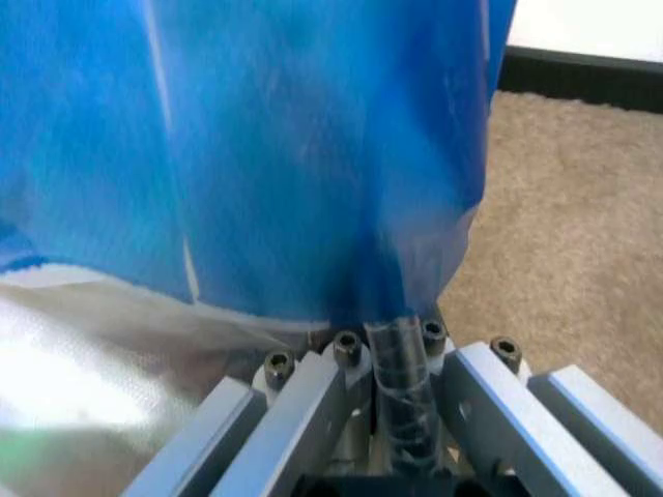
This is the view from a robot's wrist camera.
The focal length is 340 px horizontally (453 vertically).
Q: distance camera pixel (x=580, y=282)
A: 0.355m
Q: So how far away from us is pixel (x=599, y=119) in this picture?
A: 0.401m
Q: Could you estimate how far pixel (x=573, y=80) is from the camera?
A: 0.398m
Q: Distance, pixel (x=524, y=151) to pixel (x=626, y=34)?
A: 0.122m
